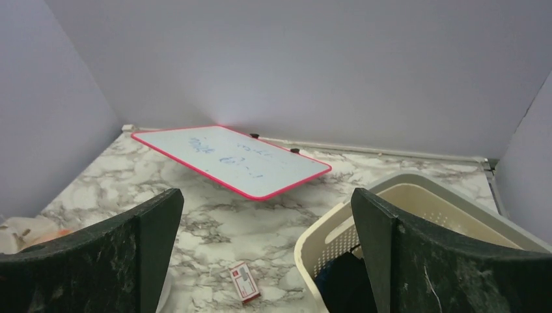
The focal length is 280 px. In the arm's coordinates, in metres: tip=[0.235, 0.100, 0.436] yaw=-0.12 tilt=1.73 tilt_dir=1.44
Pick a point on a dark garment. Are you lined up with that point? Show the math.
Dark garment: at (345, 280)
Where the gripper would land, going straight down: below the image
Offset right in the image: about 0.076 m
Offset up in the image: about 0.095 m
Image right, in the arm's axes = (cos(yaw), sin(yaw)) = (cos(-0.12), sin(-0.12)) = (0.993, -0.120)
Image up, in the arm's axes = (-sin(yaw), cos(yaw)) = (0.120, 0.993)
Move = offset right * image right + offset up * image up = 0.076 * (0.993, -0.120) + 0.095 * (0.120, 0.993) = (0.087, 0.085) m
New position = tip + move = (0.235, 0.100) + (0.087, 0.085) = (0.322, 0.185) m
Distance to move = sqrt(0.087^2 + 0.085^2) = 0.122 m
Lined up (within 0.02 m)? 0.122 >= 0.02, so no
